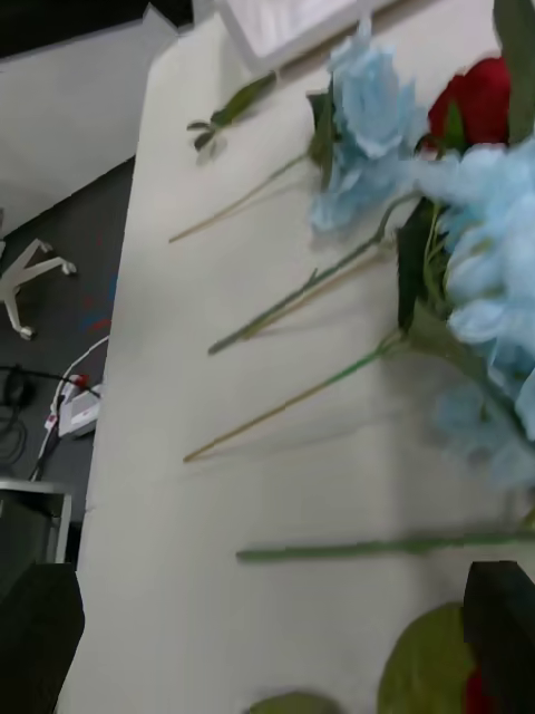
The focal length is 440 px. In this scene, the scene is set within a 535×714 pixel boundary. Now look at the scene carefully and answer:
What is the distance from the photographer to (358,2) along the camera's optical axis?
1.629 ft

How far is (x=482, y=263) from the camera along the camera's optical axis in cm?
18.7

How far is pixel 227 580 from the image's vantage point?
0.279m

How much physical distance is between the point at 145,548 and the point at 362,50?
425 mm

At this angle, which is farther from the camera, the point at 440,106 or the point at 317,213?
the point at 317,213

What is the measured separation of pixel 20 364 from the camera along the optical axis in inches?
80.31

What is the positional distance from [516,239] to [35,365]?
2130 mm

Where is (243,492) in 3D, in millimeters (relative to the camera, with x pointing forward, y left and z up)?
(304, 13, -93)

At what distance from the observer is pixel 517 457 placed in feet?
0.664

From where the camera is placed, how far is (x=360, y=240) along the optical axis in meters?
0.365

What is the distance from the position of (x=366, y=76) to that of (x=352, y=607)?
37.0 centimetres

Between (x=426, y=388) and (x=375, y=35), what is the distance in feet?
1.525

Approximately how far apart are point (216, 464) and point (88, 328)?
1.758 meters

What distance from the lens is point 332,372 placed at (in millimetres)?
316

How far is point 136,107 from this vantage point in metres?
2.275

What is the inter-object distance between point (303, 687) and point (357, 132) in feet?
1.226

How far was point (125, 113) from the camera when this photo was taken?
229.2 cm

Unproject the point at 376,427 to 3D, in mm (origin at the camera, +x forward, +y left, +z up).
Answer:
(280, -73, -44)

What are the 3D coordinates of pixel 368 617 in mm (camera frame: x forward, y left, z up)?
(232, -57, -138)

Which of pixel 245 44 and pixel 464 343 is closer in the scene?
pixel 464 343

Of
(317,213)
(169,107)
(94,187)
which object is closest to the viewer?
(317,213)

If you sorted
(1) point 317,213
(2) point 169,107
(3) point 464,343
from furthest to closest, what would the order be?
(2) point 169,107, (1) point 317,213, (3) point 464,343

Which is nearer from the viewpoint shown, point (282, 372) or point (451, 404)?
point (451, 404)
